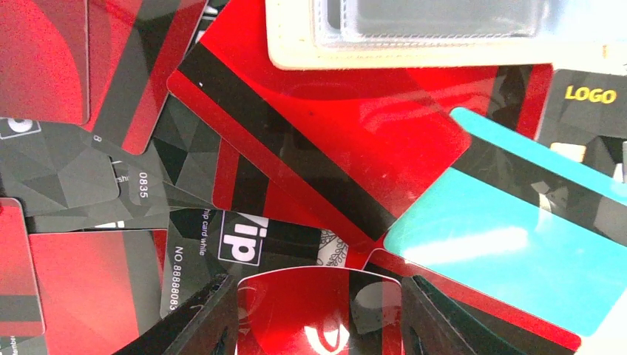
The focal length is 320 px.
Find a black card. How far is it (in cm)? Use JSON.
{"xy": [55, 171], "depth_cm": 10.9}
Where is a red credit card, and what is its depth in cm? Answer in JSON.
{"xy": [353, 140], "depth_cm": 10.4}
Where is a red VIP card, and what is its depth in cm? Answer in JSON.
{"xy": [44, 74], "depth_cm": 10.3}
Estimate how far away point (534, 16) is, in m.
0.086
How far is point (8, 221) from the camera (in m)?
0.112
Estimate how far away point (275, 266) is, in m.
0.114
